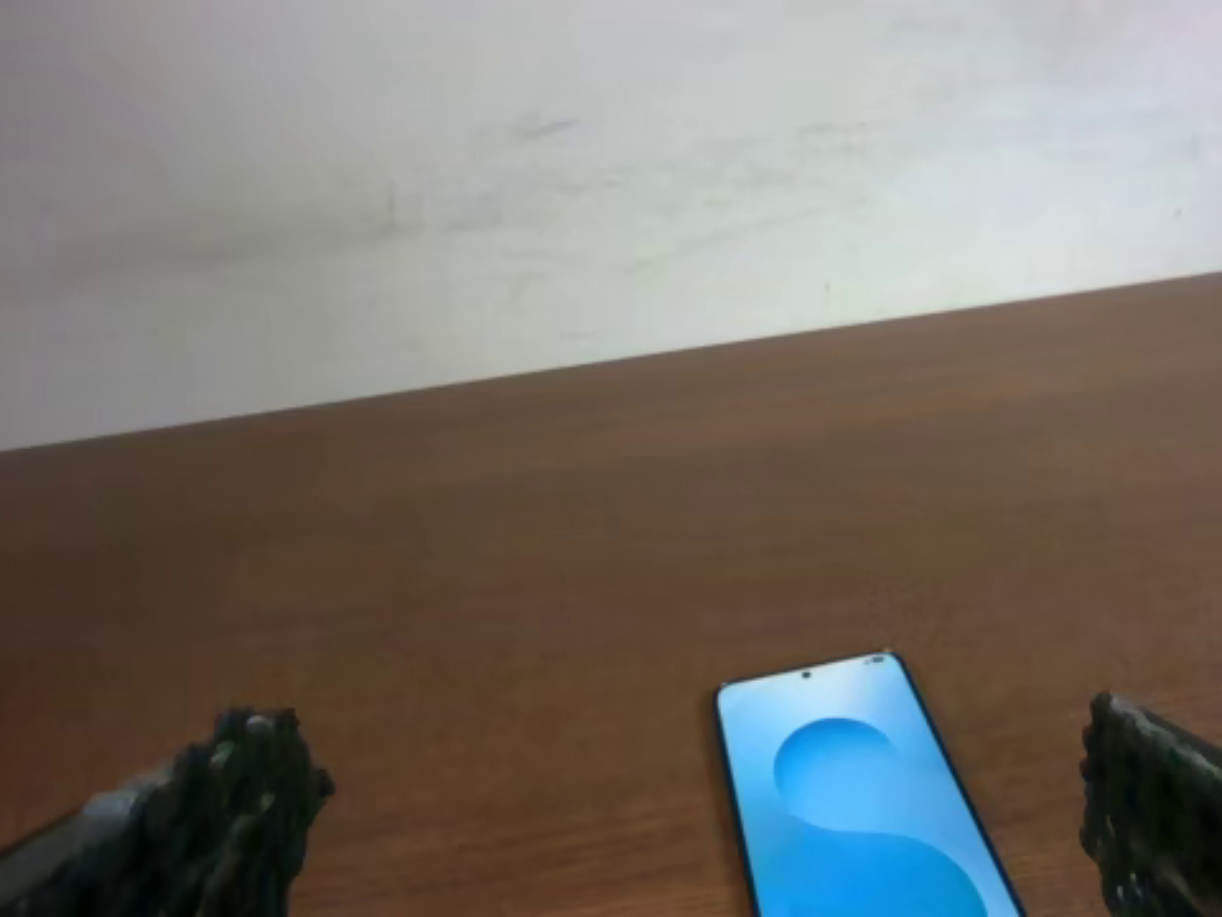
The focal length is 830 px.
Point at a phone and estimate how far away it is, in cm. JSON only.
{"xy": [859, 824], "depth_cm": 26.5}
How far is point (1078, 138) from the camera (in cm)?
57.0
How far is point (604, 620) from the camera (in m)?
0.37
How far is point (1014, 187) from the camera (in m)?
0.58
